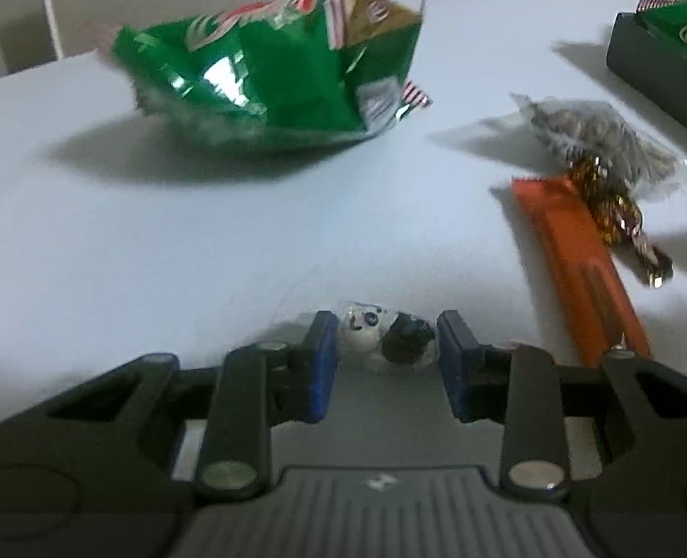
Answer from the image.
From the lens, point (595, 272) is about 18 centimeters away.
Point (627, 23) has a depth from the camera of 28 centimeters.
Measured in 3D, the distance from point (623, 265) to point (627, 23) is 20 centimeters.
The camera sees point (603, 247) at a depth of 19 centimeters.
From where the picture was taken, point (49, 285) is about 19 centimeters away.
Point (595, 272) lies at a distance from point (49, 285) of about 21 centimeters.
